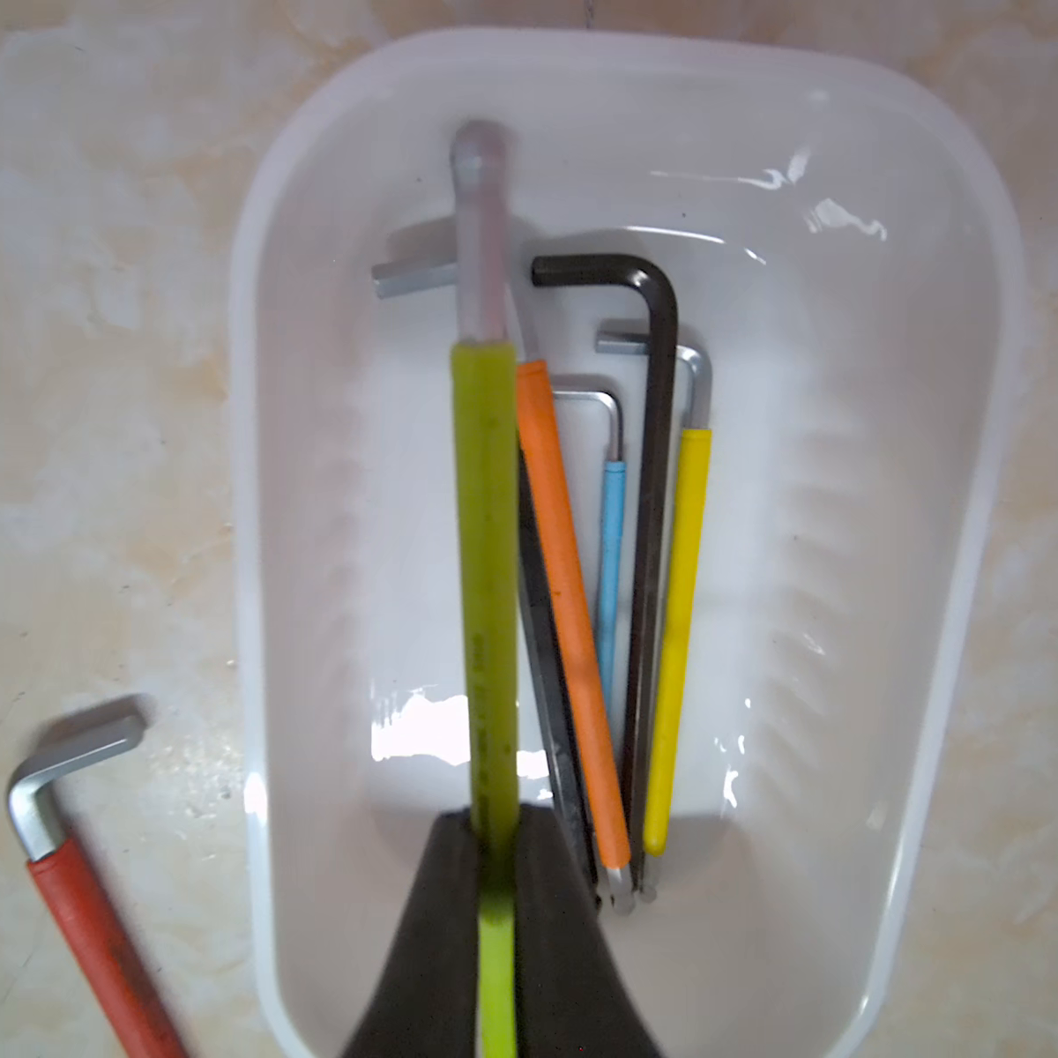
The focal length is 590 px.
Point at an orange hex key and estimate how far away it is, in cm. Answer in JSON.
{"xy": [540, 435], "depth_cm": 17.7}
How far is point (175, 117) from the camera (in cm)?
17.4
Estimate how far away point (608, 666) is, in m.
0.206
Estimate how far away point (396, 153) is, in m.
0.141
